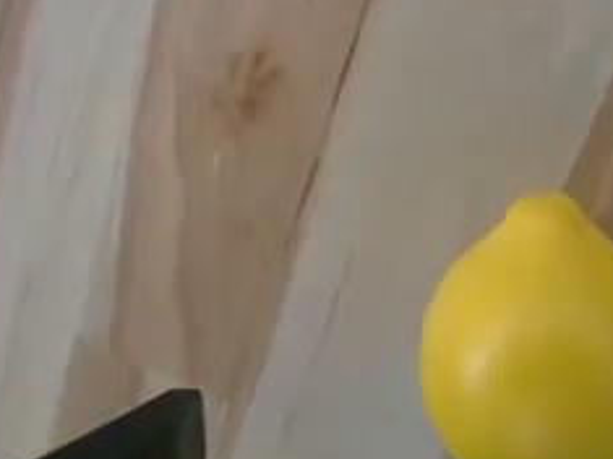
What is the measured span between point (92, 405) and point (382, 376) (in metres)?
0.072

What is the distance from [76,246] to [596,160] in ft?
0.372

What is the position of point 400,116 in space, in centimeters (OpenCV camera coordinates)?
(1.9, -2.2, 16.5)

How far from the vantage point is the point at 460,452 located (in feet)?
0.477

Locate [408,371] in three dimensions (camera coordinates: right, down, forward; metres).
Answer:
(0.022, 0.030, 0.179)

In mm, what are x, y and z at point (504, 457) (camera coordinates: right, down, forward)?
(33, 38, 138)

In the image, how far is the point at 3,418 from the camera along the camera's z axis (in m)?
0.213

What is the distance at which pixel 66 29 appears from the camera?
0.595ft

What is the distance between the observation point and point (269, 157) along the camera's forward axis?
0.175 metres

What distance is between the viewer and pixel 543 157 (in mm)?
159

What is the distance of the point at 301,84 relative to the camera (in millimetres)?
170

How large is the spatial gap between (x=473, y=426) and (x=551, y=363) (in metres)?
0.018

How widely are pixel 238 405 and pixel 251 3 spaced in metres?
0.087

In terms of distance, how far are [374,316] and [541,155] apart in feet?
0.159

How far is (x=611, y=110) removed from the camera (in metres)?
0.153

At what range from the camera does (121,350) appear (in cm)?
19.8

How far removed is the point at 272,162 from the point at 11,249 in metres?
0.067

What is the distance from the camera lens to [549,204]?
14.3cm
